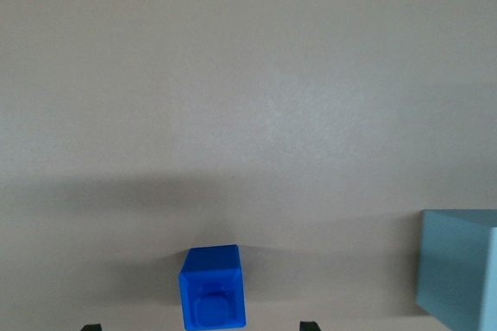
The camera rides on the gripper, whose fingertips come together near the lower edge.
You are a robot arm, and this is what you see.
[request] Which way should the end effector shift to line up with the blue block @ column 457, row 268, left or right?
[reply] Should be right.
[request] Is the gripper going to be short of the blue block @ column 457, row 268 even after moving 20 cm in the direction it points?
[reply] No
